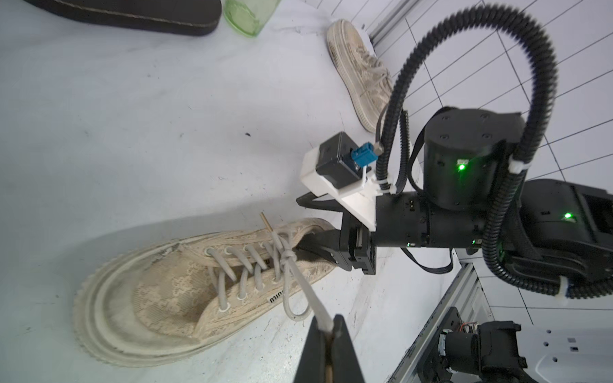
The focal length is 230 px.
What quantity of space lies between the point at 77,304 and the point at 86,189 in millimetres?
93

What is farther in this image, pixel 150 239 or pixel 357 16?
pixel 357 16

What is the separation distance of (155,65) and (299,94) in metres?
0.22

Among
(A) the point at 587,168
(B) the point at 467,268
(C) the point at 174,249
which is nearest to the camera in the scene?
(C) the point at 174,249

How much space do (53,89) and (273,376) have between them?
336 mm

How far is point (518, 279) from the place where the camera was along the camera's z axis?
0.18 m

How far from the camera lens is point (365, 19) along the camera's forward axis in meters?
0.68

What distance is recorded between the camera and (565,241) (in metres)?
0.16

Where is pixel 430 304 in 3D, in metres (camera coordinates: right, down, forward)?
(0.273, 0.232, 0.482)

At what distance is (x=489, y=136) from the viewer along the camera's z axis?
0.510 ft

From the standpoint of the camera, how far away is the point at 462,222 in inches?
7.91

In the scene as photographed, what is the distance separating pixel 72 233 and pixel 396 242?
284 millimetres

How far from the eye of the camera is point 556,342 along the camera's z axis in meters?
0.29

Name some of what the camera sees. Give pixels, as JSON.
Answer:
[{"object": "taut lace", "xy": [304, 290]}]

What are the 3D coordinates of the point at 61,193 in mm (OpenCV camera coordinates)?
(-201, 2, 201)

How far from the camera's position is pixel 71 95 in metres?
0.22

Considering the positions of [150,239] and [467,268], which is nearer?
[150,239]

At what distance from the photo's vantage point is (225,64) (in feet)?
1.11
